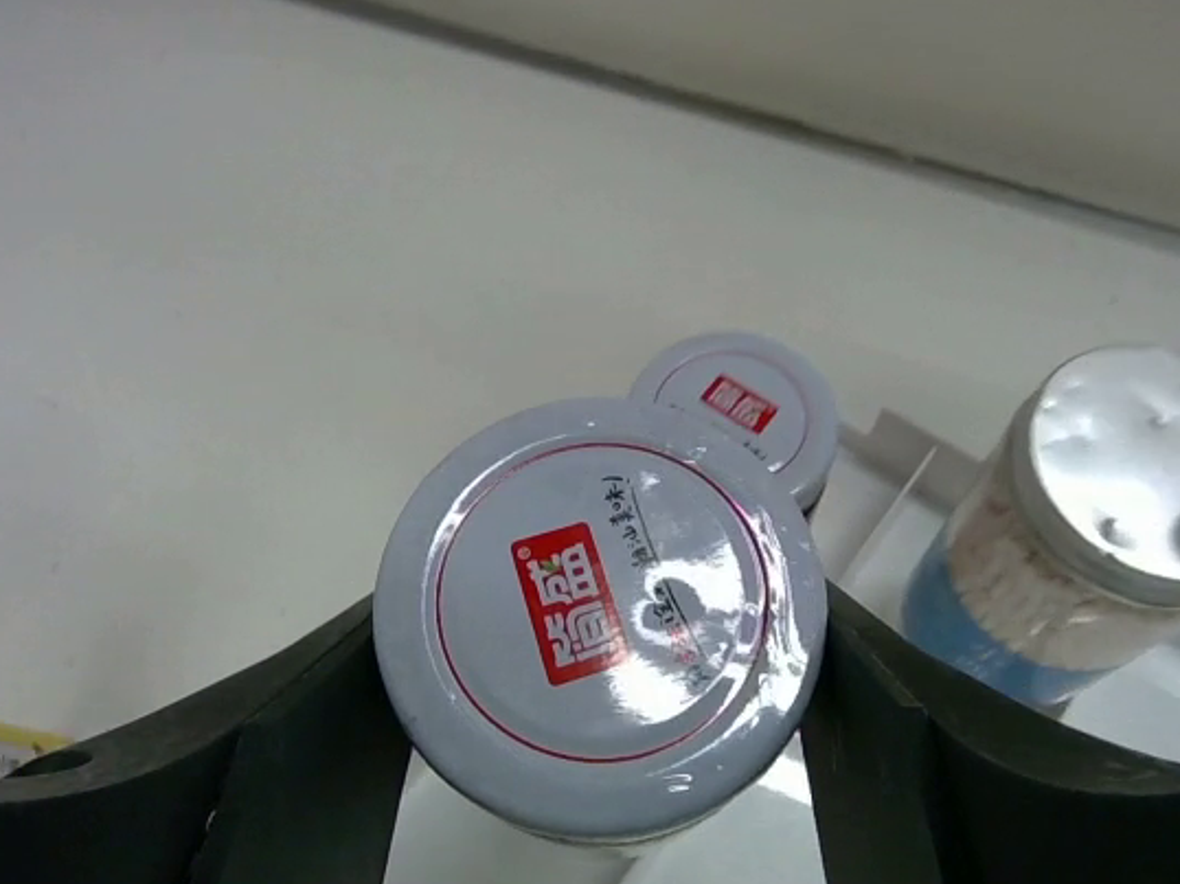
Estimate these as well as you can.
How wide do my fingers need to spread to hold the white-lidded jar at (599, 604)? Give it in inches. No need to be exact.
2 in

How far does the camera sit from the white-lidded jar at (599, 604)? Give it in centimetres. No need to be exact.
11 cm

